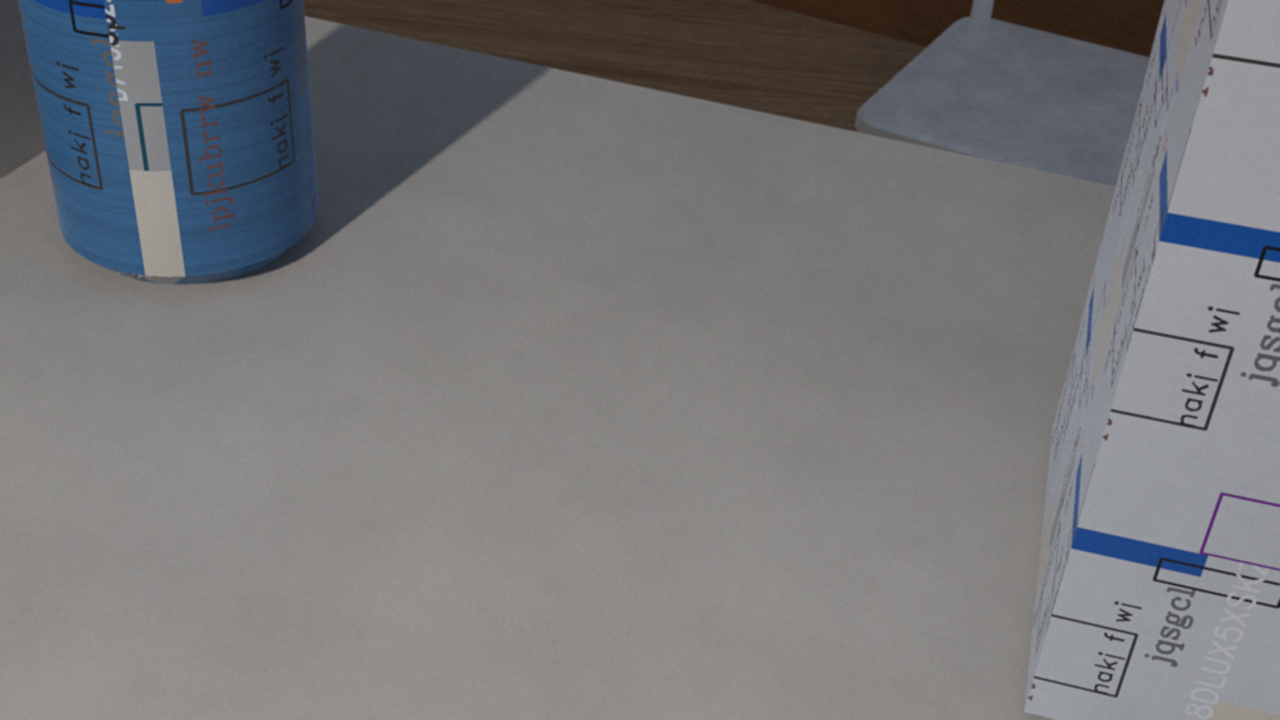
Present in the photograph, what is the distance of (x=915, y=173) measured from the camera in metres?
0.454

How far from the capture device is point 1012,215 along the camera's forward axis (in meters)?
0.436

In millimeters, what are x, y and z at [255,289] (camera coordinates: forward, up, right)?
(382, 18, -96)

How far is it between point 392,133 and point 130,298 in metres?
0.110

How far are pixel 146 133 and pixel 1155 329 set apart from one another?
23.2 cm

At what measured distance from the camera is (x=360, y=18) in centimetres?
318.4

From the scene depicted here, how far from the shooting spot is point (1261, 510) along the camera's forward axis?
0.793 feet

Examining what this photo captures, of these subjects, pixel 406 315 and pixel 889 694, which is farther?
pixel 406 315

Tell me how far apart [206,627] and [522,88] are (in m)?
0.248

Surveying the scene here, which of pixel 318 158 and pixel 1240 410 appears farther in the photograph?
pixel 318 158

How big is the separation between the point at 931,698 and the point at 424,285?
0.173 meters

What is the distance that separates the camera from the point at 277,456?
32.9cm

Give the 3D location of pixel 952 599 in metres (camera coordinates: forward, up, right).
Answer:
(0.303, -0.048, 0.062)

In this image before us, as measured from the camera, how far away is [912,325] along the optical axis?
38.5 cm

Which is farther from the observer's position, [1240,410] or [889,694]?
[889,694]

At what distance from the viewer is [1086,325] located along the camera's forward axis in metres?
0.317

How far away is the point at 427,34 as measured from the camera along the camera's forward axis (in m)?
3.135

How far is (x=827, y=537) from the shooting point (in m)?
0.317

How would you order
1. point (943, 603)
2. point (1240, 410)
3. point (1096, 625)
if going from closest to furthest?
point (1240, 410)
point (1096, 625)
point (943, 603)

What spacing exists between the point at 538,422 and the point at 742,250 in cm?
9.5

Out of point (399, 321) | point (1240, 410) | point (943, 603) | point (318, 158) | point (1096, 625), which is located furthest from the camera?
point (318, 158)

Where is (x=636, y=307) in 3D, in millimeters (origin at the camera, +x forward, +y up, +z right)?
(385, 13, -1)

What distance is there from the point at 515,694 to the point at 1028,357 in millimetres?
167
